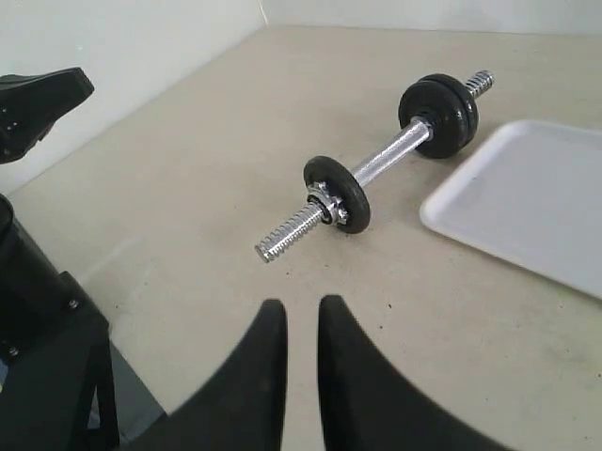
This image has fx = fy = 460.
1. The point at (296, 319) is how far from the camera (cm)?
43.7 centimeters
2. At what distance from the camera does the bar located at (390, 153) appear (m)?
0.497 meters
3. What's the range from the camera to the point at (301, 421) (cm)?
36.3 centimeters
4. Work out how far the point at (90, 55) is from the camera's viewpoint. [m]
0.905 meters
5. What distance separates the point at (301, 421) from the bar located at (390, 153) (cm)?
27.8 centimeters
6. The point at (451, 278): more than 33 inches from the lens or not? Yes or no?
No
